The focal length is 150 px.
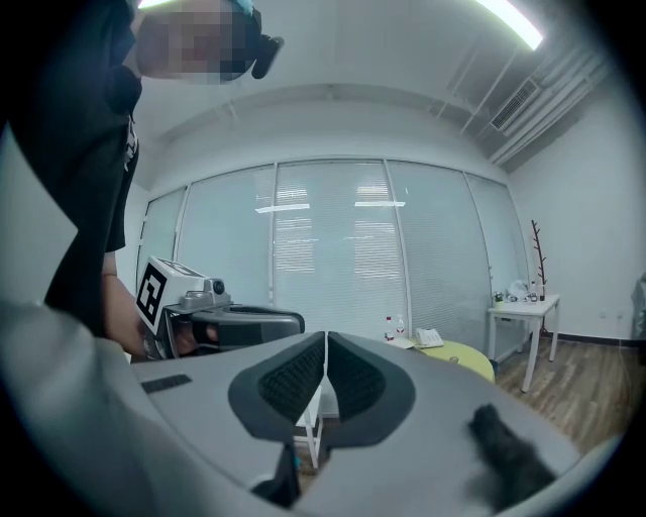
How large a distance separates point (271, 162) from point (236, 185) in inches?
16.36

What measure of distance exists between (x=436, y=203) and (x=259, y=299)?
72.82 inches

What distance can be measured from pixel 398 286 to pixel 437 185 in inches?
45.80

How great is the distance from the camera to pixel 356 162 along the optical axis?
134.6 centimetres

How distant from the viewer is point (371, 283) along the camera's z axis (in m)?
1.168

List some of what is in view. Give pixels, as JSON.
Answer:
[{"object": "table", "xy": [459, 355]}]

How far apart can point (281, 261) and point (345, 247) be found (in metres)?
0.532

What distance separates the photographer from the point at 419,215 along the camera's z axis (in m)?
1.250

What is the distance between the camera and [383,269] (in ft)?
3.885

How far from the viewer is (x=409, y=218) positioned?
124.6cm

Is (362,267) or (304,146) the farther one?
(304,146)

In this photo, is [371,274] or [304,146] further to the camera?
[304,146]

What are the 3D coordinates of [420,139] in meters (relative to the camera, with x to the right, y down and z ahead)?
(1.147, -1.429, 1.393)

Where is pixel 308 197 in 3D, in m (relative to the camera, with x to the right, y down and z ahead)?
(-0.154, -0.531, 1.285)

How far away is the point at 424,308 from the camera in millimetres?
1124

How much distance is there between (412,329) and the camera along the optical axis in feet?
3.598

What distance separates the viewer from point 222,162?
4.520 ft

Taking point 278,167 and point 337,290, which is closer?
point 337,290
